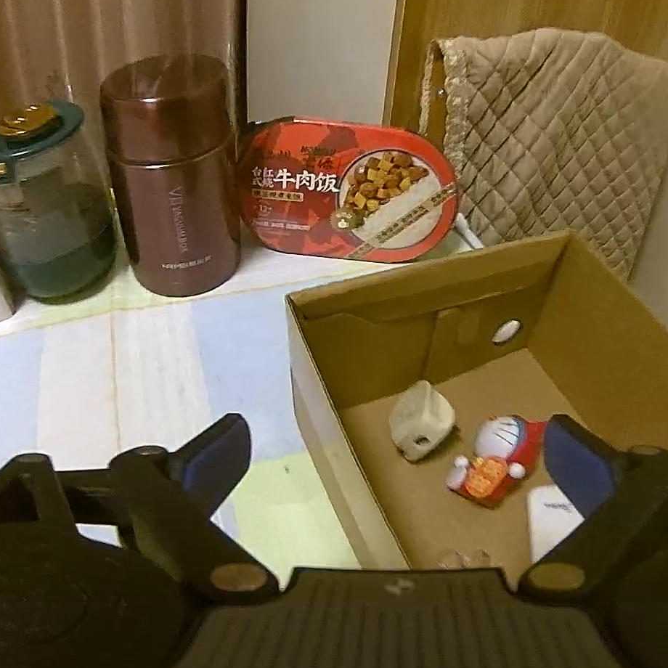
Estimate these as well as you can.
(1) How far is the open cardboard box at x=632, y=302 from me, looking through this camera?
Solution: 33.6cm
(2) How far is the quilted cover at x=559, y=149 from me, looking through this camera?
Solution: 63.9cm
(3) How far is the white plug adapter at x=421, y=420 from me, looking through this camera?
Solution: 34.9cm
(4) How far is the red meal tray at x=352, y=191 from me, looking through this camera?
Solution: 49.0cm
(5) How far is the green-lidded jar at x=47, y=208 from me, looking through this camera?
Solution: 37.2cm
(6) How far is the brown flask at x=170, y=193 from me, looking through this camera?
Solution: 40.0cm
